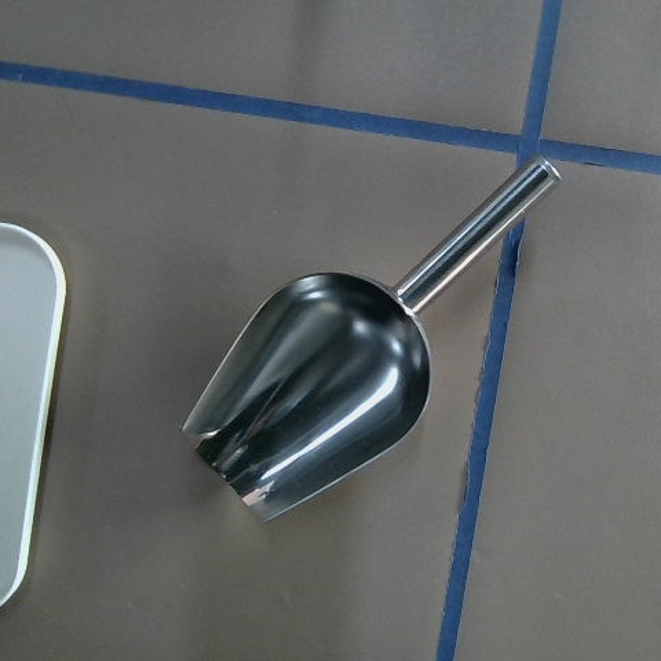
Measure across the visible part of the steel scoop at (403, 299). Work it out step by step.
Physical size ~ 23.4 cm
Edges: (224, 478), (543, 160)
Size in the image = sqrt((543 - 224)**2 + (478 - 160)**2) = 450 px
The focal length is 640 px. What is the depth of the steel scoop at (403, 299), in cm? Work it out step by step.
Depth = focal length * physical size / size in the image = 640 * 23.4 / 450 = 33.3 cm
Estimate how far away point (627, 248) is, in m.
0.351
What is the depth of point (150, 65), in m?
0.357
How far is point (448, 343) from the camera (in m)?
0.357
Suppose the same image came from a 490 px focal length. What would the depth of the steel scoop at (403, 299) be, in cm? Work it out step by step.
Depth = focal length * physical size / size in the image = 490 * 23.4 / 450 = 25.5 cm
